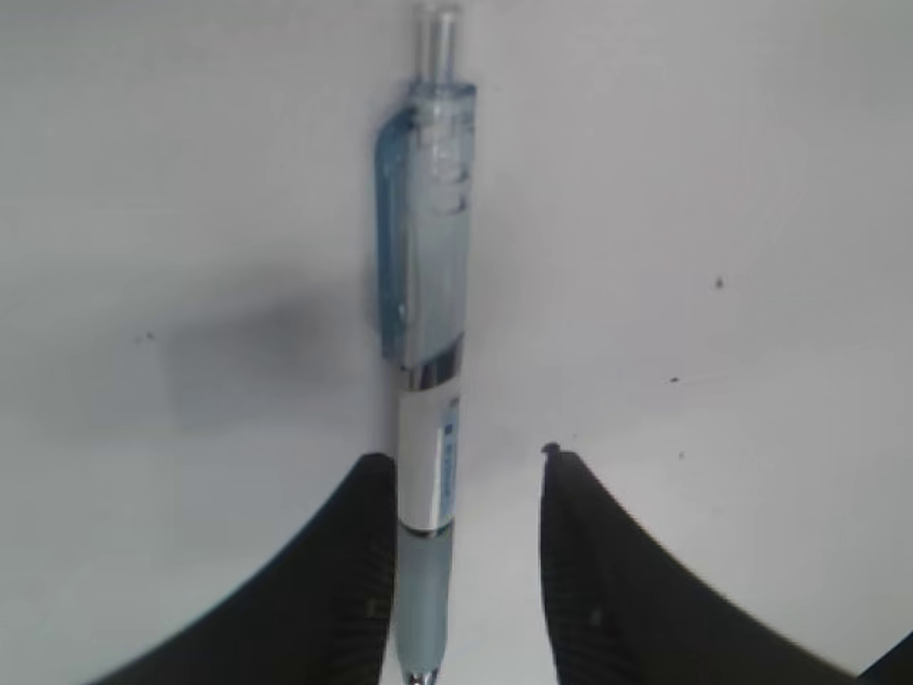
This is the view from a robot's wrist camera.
Along the approach vector, what's the offset from the TCP to the pen seen at x=424, y=371? Round it.
1 cm
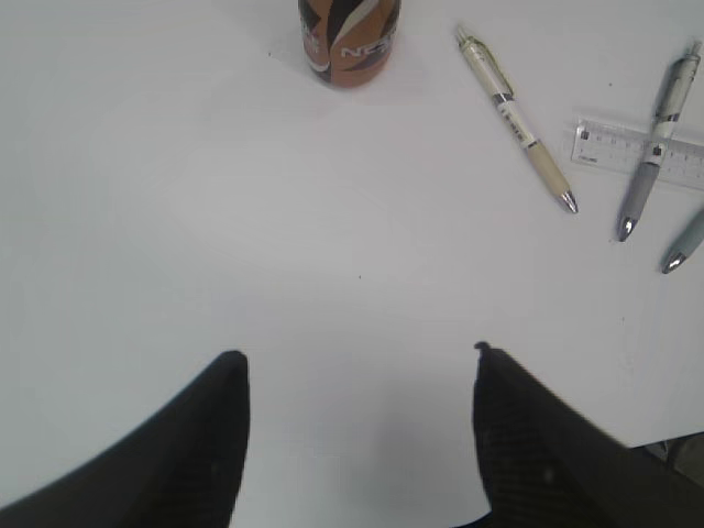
Along the approach vector, what's the offset from the TCP to the coffee bottle?
(A) 13 cm (B) 21 cm
(B)
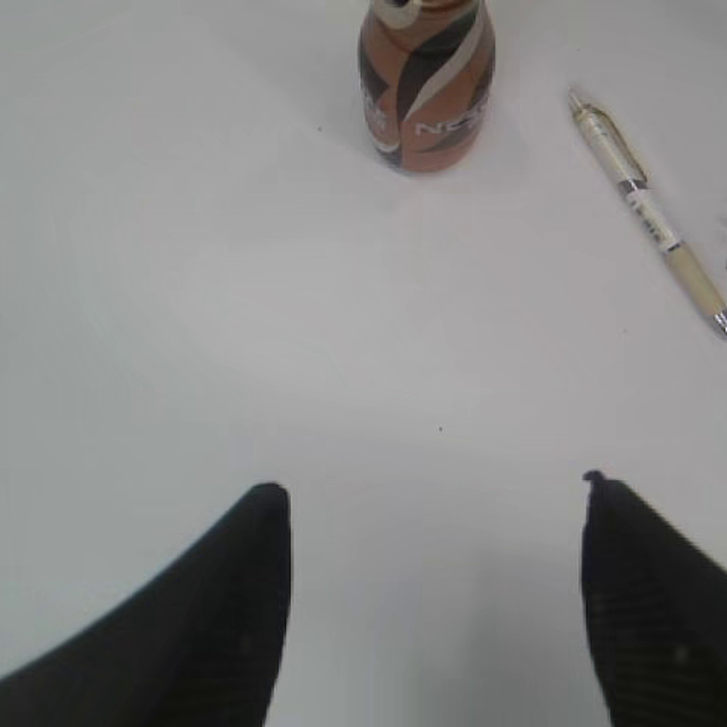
Along the approach vector, what's the offset from the TCP to the coffee?
(A) 20 cm (B) 28 cm (C) 14 cm (D) 40 cm
(A)
